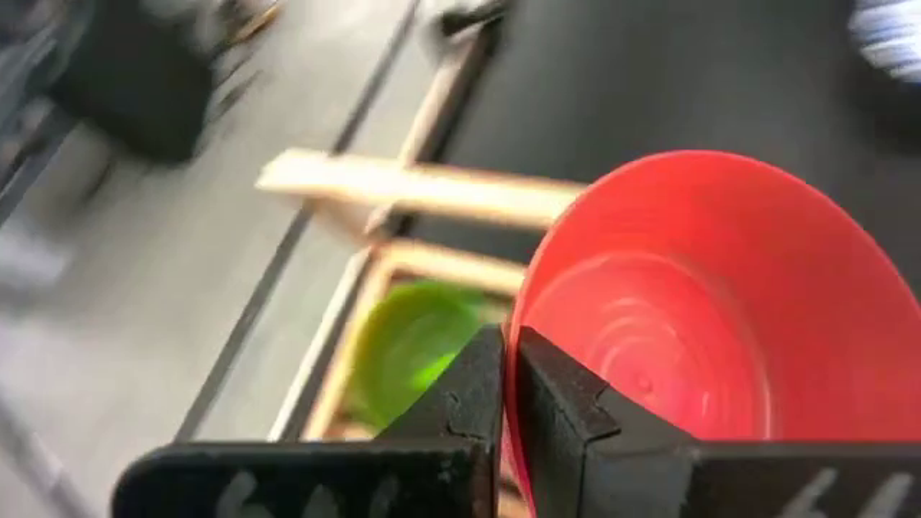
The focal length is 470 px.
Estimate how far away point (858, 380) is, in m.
0.135
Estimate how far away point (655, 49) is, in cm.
44.1
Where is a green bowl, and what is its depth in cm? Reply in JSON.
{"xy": [423, 323], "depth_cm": 38.3}
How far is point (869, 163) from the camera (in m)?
0.336
